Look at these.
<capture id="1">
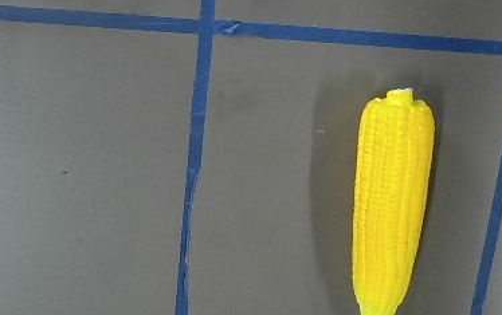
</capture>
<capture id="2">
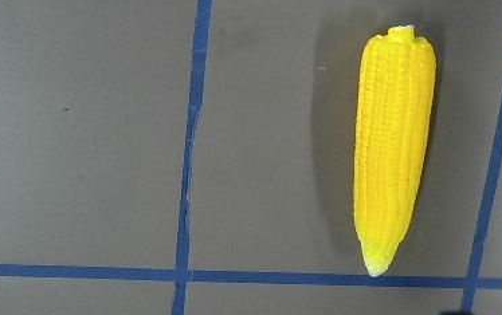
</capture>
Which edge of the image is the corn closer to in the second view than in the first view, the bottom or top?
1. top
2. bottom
1.
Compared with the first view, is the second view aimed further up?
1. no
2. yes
1.
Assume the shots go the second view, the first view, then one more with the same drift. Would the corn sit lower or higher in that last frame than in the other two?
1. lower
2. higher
1.
